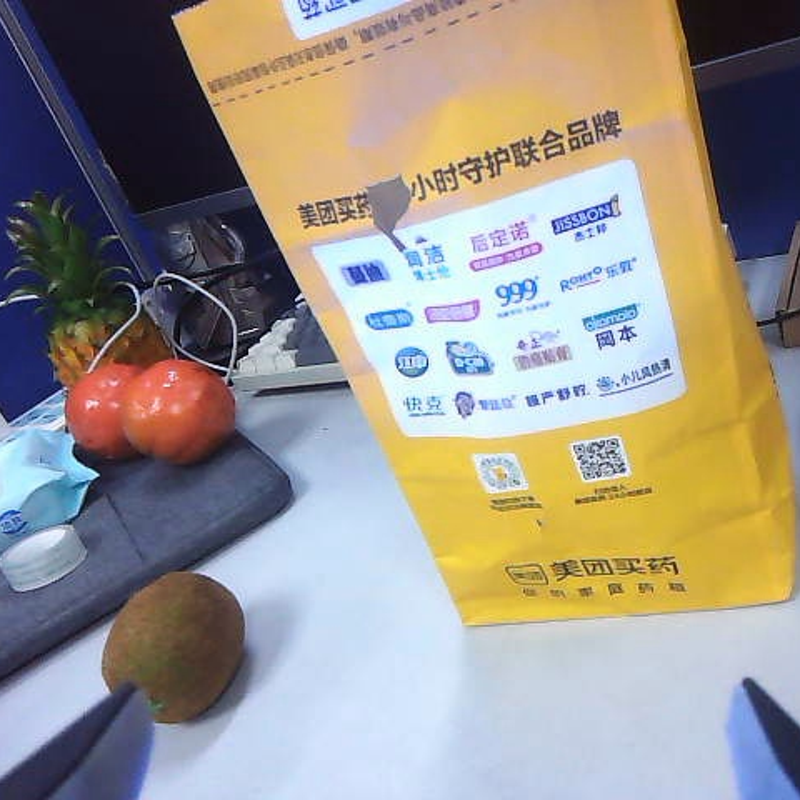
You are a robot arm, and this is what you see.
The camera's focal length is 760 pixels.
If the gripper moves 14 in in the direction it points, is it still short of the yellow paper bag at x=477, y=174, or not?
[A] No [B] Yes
A
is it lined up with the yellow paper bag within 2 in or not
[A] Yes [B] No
A
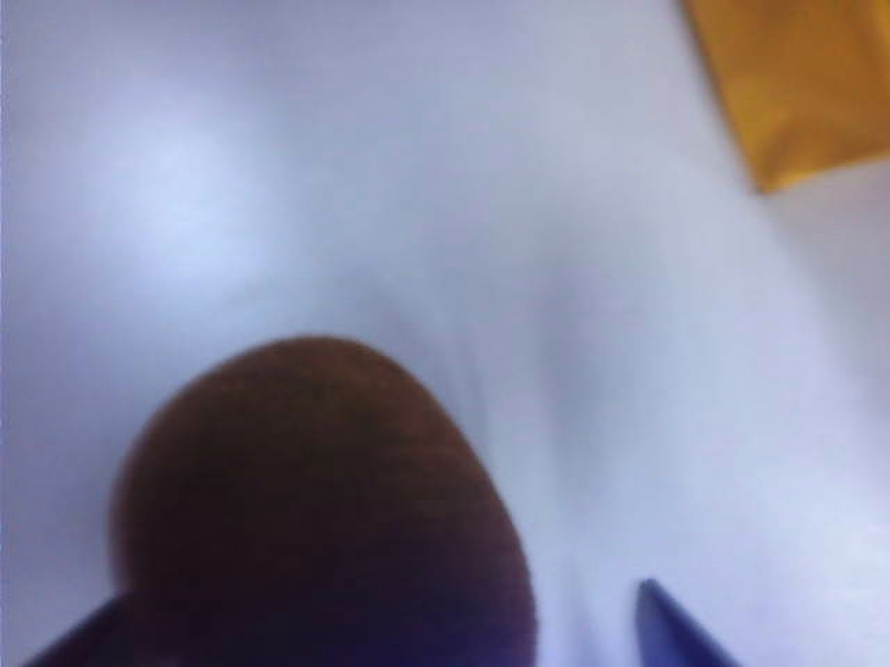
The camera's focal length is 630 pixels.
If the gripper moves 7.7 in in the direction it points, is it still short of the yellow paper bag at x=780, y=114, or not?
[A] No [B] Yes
A
